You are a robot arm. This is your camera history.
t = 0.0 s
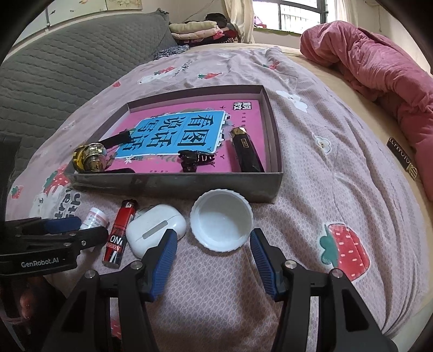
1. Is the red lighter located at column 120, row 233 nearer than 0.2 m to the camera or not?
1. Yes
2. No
1. Yes
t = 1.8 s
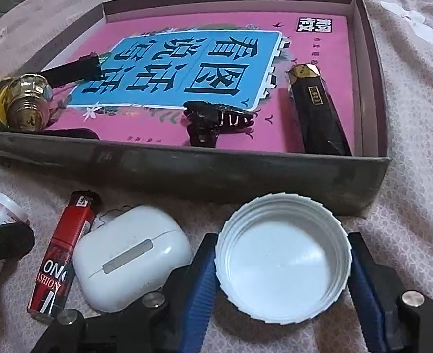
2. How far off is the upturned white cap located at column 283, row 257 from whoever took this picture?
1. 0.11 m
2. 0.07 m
1. 0.11 m
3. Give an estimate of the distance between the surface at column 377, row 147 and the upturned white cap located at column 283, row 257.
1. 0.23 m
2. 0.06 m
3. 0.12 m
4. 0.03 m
2. 0.06 m
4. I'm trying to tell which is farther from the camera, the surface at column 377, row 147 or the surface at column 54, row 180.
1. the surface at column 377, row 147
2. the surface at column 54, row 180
2. the surface at column 54, row 180
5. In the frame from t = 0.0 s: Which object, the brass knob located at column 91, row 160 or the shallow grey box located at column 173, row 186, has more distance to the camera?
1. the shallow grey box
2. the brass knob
2. the brass knob
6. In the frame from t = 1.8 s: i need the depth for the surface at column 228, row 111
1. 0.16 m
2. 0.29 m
1. 0.16 m
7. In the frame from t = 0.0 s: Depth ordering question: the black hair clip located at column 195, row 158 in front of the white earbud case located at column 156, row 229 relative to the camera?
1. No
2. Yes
1. No
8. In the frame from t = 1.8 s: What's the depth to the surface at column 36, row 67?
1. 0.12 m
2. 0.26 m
2. 0.26 m
